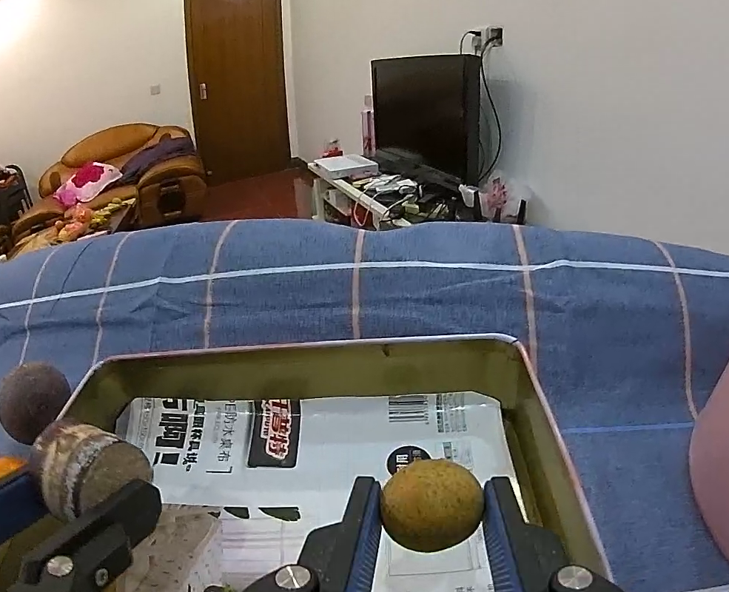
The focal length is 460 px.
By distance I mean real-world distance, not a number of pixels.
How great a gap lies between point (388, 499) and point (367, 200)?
5.391 ft

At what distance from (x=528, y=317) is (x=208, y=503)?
175 mm

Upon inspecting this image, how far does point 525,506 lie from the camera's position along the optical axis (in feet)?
0.507

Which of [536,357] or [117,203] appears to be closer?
[536,357]

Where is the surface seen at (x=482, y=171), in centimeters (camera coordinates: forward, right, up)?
(152.0, 39.9, 44.7)

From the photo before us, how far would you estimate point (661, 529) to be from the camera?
13.7cm

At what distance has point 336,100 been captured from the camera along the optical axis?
9.762 ft

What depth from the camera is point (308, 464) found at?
0.187 metres

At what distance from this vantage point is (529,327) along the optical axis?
21.8 centimetres

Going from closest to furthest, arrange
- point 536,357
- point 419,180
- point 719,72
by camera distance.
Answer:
point 536,357 → point 719,72 → point 419,180

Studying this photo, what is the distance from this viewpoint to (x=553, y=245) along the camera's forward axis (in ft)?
0.778

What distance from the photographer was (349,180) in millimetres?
1983

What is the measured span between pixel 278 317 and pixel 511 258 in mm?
129

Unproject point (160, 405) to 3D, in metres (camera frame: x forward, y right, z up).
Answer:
(0.211, -0.105, -0.051)

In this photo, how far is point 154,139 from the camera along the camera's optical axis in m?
3.397

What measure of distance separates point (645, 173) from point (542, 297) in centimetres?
97.2

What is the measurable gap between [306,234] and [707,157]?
944 millimetres

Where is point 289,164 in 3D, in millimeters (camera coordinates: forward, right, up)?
(4431, -776, 1332)

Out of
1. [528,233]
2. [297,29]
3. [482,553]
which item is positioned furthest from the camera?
[297,29]

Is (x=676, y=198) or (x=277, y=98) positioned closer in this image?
(x=676, y=198)

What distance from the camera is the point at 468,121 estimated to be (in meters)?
1.371

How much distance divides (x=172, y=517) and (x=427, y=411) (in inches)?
4.95

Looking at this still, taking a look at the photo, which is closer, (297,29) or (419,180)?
(419,180)
